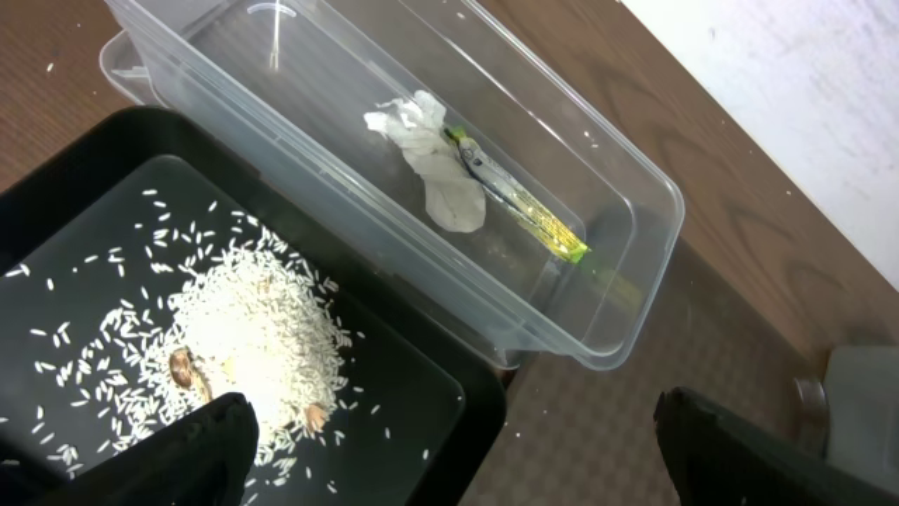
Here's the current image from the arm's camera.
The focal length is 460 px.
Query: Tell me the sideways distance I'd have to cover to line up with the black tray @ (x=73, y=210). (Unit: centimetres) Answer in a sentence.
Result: To be in line with the black tray, the fingertips should slide 20.5 centimetres to the left.
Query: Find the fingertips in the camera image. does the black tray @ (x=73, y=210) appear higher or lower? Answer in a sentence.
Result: The black tray @ (x=73, y=210) is higher in the camera image.
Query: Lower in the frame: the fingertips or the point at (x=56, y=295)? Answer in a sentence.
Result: In the frame, the fingertips appear lower than the point at (x=56, y=295).
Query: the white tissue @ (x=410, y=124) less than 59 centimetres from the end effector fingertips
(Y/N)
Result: Y
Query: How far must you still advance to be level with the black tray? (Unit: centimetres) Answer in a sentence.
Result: The black tray lies ahead of the gripper tips, along the gripper axis, by 15.9 centimetres.
